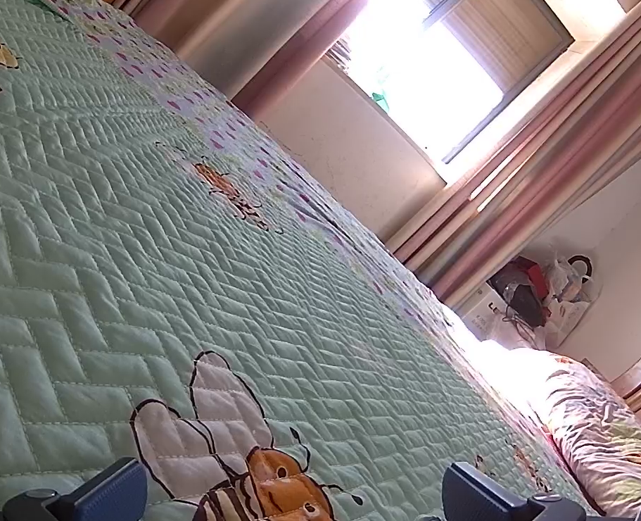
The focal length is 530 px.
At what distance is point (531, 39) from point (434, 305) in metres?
2.465

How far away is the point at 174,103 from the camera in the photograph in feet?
2.462

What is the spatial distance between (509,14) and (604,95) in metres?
0.966

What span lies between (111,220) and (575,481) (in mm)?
1270

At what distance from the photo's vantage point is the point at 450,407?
1.842ft

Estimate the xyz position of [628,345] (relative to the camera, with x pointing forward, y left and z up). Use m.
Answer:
(2.045, -1.383, -0.326)

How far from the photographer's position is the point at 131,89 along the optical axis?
58.5 cm

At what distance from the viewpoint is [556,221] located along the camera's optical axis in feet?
8.011

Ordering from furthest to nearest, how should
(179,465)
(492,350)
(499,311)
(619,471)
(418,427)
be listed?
(499,311) → (492,350) → (619,471) → (418,427) → (179,465)

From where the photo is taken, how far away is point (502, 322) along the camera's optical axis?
7.371 feet

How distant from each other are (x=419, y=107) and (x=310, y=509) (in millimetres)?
2921

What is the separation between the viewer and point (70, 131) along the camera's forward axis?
312 millimetres

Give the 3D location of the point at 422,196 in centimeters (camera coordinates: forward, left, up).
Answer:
(247.0, -48.3, 31.0)

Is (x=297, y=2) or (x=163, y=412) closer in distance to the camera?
(x=163, y=412)

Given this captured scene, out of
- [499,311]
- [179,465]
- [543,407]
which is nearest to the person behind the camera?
[179,465]

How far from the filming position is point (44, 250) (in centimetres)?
19.5

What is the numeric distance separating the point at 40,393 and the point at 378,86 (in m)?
2.858

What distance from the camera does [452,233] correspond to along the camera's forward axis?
95.25 inches

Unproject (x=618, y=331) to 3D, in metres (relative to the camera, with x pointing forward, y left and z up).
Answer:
(2.144, -1.384, -0.276)

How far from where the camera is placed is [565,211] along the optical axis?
2437 millimetres

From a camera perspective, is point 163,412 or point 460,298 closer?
point 163,412

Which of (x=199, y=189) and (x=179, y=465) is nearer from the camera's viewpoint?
(x=179, y=465)

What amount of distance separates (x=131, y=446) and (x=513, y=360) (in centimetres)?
165.5
